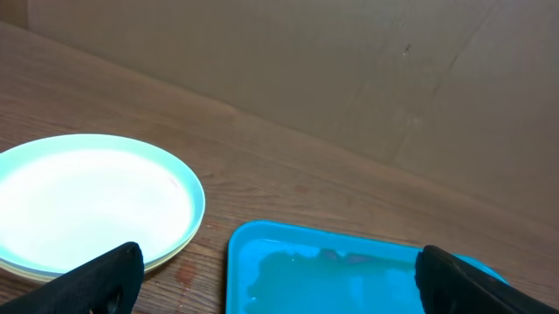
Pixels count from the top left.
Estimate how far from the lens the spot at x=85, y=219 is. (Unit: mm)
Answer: 257 mm
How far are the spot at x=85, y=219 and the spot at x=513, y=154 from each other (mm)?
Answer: 802 mm
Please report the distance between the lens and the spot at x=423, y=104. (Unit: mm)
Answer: 588 mm
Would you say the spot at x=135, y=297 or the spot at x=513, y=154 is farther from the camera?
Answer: the spot at x=513, y=154
